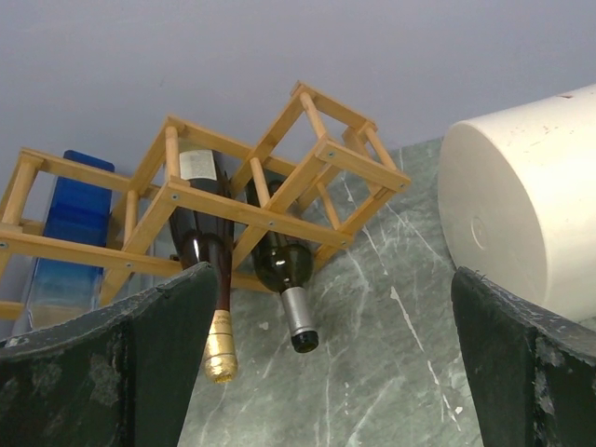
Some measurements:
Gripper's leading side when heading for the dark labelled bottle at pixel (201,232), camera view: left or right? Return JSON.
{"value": "left"}
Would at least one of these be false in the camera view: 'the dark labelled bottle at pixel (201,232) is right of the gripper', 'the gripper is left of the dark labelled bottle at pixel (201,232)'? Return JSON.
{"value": "yes"}
